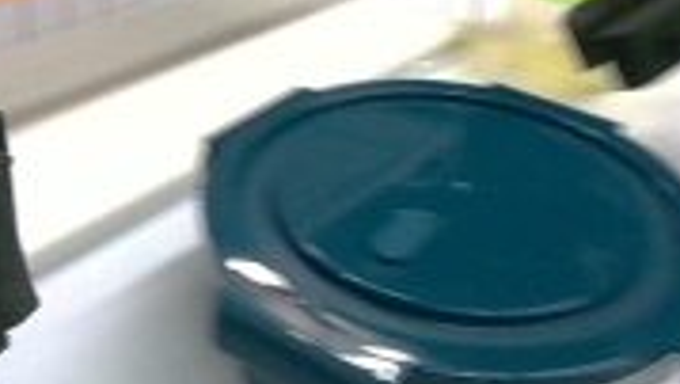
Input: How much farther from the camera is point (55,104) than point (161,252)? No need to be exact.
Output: About 64 mm
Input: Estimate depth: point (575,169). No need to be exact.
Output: About 256 mm
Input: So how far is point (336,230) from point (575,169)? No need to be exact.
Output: About 83 mm
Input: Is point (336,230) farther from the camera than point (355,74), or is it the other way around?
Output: Point (355,74)
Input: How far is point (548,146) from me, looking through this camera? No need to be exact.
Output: About 267 mm
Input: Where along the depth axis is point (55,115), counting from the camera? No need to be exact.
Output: About 372 mm
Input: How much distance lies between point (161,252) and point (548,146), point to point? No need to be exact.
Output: About 149 mm
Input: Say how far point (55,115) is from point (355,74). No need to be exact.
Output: About 151 mm
